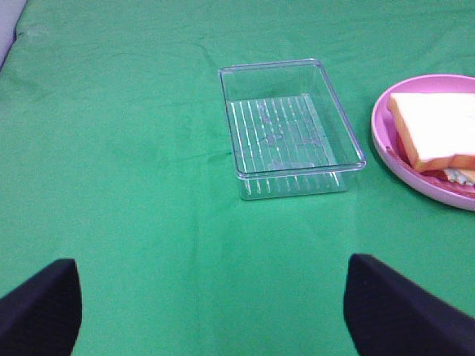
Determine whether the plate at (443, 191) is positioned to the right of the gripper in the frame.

Yep

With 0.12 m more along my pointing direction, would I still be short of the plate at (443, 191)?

Yep

